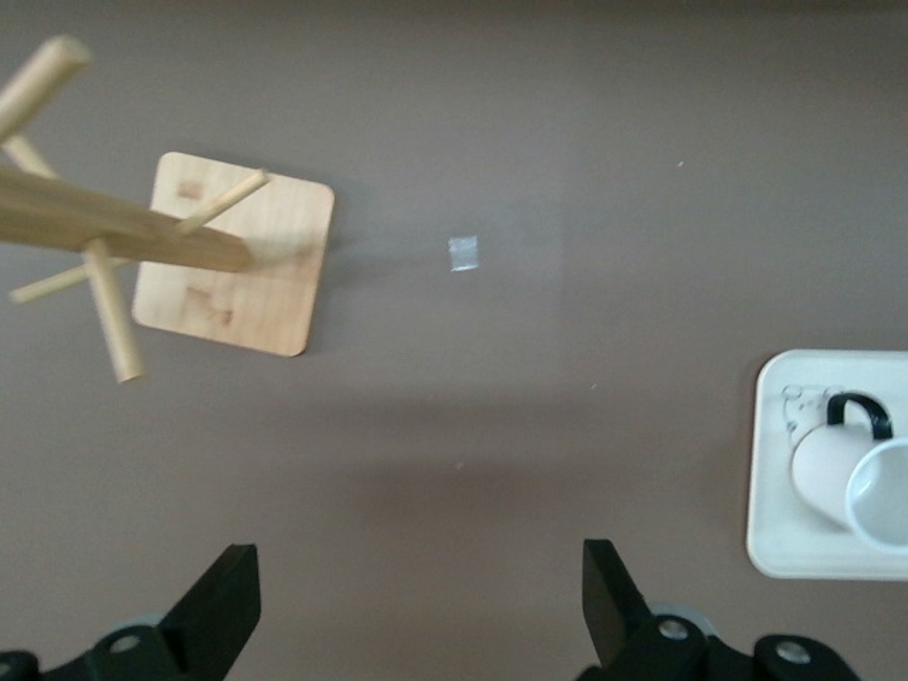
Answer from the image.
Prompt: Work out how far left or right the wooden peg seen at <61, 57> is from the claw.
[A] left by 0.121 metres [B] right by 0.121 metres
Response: A

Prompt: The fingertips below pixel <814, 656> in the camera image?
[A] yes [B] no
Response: B

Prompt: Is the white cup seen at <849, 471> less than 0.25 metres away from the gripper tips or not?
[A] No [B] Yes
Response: A

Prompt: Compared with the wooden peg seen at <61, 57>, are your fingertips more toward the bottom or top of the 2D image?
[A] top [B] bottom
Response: B

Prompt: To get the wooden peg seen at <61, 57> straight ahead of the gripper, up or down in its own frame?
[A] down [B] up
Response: B

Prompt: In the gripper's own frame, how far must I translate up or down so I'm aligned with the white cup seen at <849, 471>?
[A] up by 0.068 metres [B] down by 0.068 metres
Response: B

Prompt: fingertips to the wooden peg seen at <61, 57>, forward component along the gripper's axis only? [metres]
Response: 0.030 metres

